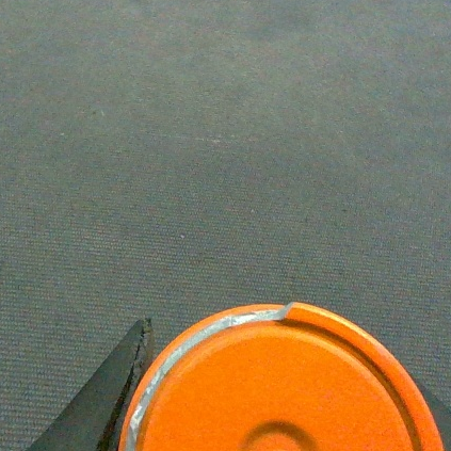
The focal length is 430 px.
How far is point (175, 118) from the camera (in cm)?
30.5
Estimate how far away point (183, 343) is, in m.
0.068
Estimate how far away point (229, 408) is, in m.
0.062
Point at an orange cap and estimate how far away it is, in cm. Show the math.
Pixel: (264, 387)
Opposite edges: (139, 386), (415, 386)
Size in pixels = 415 - 139 = 276 px
Physical size ≈ 4.2 cm
Depth = focal length * physical size / size in pixels = 430 * 4.2 / 276 = 6.5 cm
